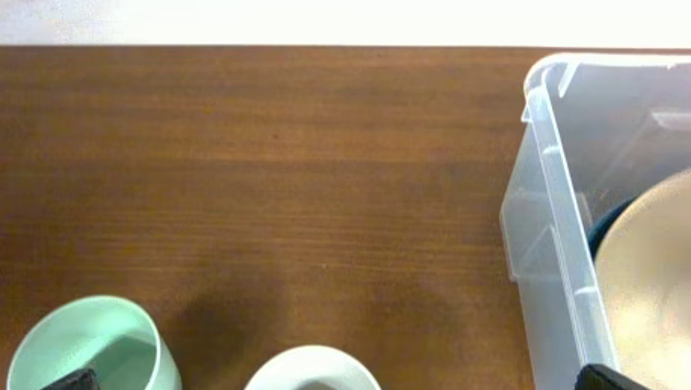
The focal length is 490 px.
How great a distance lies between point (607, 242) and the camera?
297 millimetres

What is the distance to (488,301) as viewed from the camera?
35.7cm

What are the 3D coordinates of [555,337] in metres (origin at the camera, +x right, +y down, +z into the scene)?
(0.122, 0.083, 0.280)

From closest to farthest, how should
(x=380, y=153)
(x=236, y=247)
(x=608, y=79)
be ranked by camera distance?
(x=608, y=79)
(x=236, y=247)
(x=380, y=153)

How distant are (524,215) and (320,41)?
11.74 inches

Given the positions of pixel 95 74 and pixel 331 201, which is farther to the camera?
pixel 95 74

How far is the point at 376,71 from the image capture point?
0.492m

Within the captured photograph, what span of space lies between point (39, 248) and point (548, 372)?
1.266 feet

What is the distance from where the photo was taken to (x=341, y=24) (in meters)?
0.500

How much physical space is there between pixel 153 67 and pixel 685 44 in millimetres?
544

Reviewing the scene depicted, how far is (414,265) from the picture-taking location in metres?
0.375

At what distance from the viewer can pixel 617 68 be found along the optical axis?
29.2 cm

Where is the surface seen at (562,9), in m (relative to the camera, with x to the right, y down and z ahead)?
(0.209, -0.178, 0.480)

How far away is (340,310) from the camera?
35.5cm

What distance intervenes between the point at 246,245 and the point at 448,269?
0.519 feet

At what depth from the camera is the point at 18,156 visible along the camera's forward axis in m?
0.438

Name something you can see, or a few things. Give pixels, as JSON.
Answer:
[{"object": "mint cup", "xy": [94, 363]}]

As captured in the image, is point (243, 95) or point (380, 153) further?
point (243, 95)
